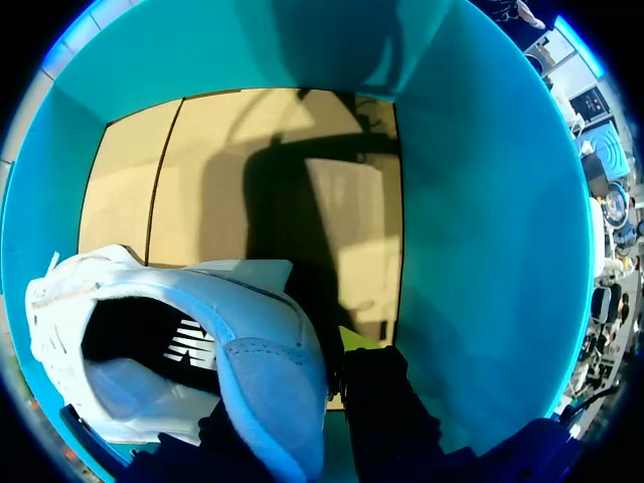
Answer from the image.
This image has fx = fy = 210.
Q: For this image, is the camera closer to the spot at pixel (347, 250) or not, when compared with the spot at pixel (434, 202)? (yes/no)
A: No
Q: The spot at pixel (386, 201) and the spot at pixel (474, 139): which one is nearer to the camera?
A: The spot at pixel (474, 139)
Q: Which is further off, the spot at pixel (206, 101) or the spot at pixel (485, 287)?
A: The spot at pixel (206, 101)
Q: Taking 0.032 m as the threshold, is the spot at pixel (479, 187) beyond it from the camera? (yes/no)
A: Yes
Q: Give an estimate of the distance between the spot at pixel (347, 250) and the spot at pixel (386, 201). Report lengths in m. A rough figure will do.
A: 0.05 m
Q: Length of the straight line joining the spot at pixel (485, 287) and the spot at pixel (479, 187)? Report lengths in m. A rough figure will do.
A: 0.05 m
